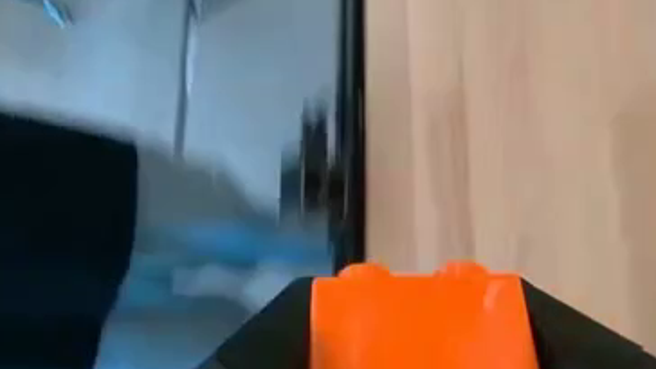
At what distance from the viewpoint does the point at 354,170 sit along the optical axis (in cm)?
46.6

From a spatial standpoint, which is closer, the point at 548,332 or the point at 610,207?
the point at 548,332

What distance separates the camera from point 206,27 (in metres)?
2.510

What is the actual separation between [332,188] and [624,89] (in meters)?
0.221

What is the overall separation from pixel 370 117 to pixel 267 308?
0.388 metres

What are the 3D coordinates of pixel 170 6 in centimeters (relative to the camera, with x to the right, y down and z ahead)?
(-72.3, -82.3, 275.3)

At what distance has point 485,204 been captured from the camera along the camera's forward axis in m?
0.366

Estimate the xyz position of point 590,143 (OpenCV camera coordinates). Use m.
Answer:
(0.151, -0.024, 0.329)

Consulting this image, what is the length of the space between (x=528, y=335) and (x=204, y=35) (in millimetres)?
2569

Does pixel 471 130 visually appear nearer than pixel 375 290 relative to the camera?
No

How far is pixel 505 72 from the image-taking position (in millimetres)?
385

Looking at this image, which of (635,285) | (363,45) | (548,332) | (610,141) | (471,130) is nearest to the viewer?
(548,332)

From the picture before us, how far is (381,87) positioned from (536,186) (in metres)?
0.166

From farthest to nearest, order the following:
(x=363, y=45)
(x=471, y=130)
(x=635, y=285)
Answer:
(x=363, y=45), (x=471, y=130), (x=635, y=285)

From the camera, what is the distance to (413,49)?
45.2 cm

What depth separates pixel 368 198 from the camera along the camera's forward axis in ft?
1.460

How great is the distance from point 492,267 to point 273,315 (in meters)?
0.288

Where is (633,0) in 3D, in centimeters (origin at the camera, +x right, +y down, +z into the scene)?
(17.8, -10.7, 33.2)

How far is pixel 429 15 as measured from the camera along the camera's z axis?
44.8cm

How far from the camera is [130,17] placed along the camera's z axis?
3.017 metres

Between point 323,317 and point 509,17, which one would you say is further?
point 509,17

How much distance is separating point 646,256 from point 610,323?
0.128 ft

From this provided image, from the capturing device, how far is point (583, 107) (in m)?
0.338
